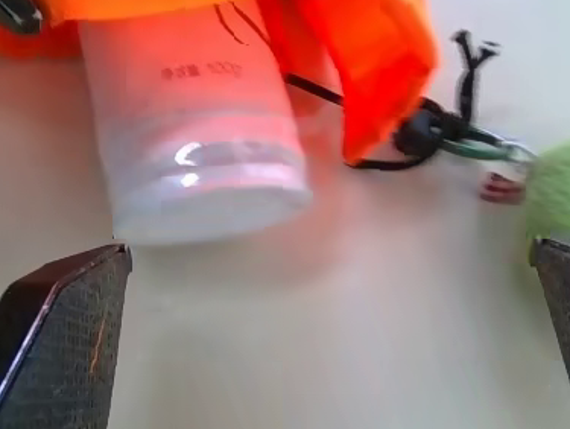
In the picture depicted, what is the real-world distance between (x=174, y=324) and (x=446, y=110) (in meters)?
0.098

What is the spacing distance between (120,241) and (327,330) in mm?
50

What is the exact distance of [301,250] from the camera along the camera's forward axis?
14.5 cm

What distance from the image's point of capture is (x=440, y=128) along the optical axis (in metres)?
0.168

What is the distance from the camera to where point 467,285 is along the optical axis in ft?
0.483

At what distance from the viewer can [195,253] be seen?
0.140 meters

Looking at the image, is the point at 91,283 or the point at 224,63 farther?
the point at 224,63

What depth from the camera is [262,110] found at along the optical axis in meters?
0.132

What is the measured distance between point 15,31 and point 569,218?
126 mm

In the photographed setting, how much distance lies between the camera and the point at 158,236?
131mm

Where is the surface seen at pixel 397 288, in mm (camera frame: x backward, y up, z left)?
(-144, -18, -27)

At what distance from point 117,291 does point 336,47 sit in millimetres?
91

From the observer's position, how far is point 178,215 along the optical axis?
0.411 ft

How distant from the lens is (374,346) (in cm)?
13.5

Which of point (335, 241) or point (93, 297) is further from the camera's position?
point (335, 241)

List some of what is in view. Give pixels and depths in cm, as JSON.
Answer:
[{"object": "white tube", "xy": [195, 125], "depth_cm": 12.5}]

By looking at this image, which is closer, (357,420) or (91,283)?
(91,283)

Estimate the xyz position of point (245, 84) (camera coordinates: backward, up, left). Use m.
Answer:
(-0.133, 0.028, 0.009)
